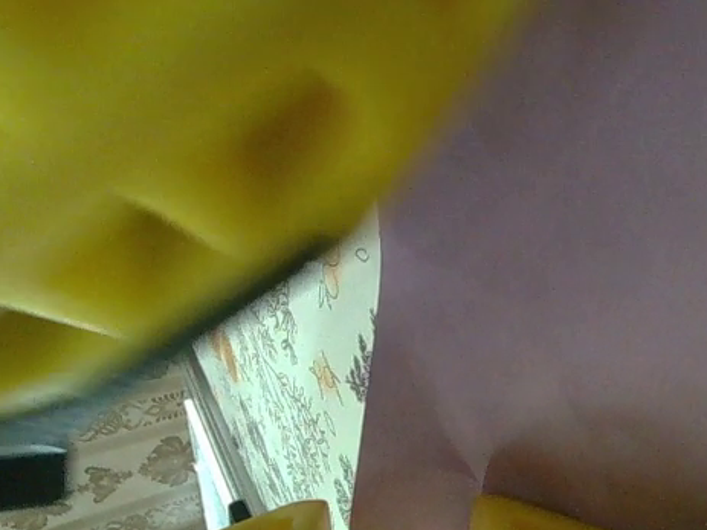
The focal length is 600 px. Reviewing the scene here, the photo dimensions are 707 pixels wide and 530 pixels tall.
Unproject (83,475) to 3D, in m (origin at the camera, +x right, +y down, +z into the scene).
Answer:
(-0.264, 0.206, 0.588)

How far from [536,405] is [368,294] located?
0.057m

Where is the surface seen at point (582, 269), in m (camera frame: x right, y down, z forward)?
(0.029, 0.001, 0.074)

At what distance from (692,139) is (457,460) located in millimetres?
76

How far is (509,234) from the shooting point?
0.086 metres

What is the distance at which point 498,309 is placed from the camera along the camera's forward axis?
92 mm

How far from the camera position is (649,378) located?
6.7cm

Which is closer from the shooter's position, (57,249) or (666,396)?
(57,249)

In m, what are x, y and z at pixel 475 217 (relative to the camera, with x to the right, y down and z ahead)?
(0.019, -0.007, 0.093)

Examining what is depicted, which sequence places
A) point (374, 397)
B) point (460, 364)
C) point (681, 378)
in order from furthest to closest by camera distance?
point (374, 397) > point (460, 364) > point (681, 378)

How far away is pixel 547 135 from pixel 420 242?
3.9cm

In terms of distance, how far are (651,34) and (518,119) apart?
0.022 meters

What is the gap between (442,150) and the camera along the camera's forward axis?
0.323ft

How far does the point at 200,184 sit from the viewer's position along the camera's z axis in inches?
1.34

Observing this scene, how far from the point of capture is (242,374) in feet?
0.979

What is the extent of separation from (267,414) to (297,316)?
0.287 ft

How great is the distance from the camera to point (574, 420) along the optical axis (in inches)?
3.15

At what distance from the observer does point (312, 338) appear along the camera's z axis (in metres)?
0.181

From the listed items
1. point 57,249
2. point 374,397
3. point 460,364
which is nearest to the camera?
point 57,249

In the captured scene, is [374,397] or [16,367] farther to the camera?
[374,397]

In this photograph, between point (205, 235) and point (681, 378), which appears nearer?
point (205, 235)

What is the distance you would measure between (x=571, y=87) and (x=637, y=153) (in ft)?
0.041

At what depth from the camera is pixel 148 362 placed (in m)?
0.048
